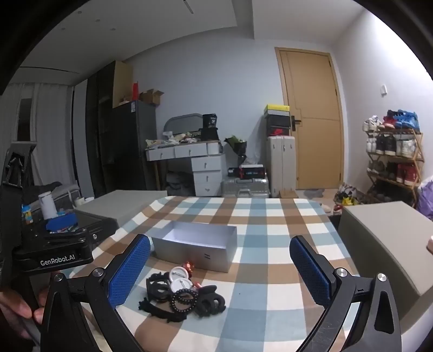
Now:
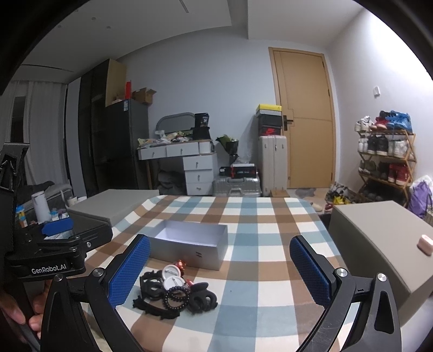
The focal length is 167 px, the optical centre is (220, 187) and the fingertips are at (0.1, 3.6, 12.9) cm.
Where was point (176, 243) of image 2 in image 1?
[183, 245]
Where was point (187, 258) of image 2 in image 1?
[195, 260]
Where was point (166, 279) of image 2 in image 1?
[174, 281]
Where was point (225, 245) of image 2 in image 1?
[234, 247]
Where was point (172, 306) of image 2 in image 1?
[179, 308]
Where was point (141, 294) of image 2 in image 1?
[148, 296]
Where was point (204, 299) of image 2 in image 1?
[212, 302]
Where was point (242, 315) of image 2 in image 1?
[250, 318]
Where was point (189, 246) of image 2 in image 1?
[197, 247]
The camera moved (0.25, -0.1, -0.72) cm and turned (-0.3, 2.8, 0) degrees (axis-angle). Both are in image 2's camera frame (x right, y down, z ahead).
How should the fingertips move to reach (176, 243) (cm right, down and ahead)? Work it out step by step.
Same point in image 1: (183, 245)
Lens distortion: small
With the camera's turn undone = (183, 245) rotated by (0.3, -2.8, 0) degrees = (174, 245)
Disparity in x = 174 - 176 = -2 px, too small to triangulate
Depth ≈ 33.1 cm
Right of the camera ≈ -9.5 cm
Down from the camera ≈ 11.9 cm
From the fingertips = (right, down, depth) - fingertips = (-9.5, 11.9, 33.1) - (0.1, 3.6, 12.9) = (-9.6, 8.3, 20.2) cm
Would the fingertips close on that exact spot? no
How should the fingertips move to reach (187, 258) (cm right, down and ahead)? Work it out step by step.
Same point in image 1: (195, 260)
Lens distortion: small
With the camera's turn undone = (195, 260) rotated by (0.3, -2.8, 0) degrees = (187, 260)
Disparity in y = 260 - 258 = 2 px, too small to triangulate
Depth ≈ 33.4 cm
Right of the camera ≈ -7.3 cm
Down from the camera ≈ 15.3 cm
From the fingertips = (right, down, depth) - fingertips = (-7.3, 15.3, 33.4) - (0.1, 3.6, 12.9) = (-7.4, 11.7, 20.5) cm
Would the fingertips close on that exact spot? no
